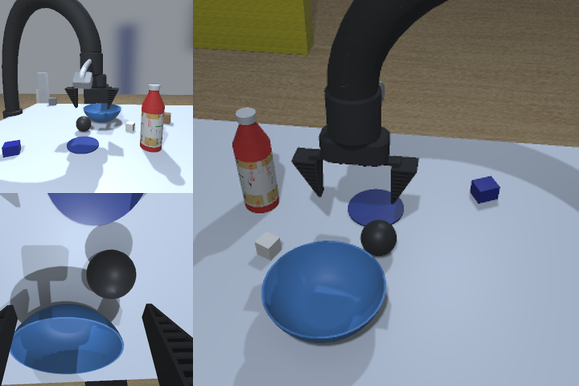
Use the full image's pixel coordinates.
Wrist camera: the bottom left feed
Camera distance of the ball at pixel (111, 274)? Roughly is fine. about 0.19 m
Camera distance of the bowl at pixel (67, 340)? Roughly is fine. about 0.35 m
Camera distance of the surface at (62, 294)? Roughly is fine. about 0.27 m
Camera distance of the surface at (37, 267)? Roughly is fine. about 0.23 m
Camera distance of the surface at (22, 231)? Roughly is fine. about 0.20 m
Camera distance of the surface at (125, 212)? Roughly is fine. about 0.19 m
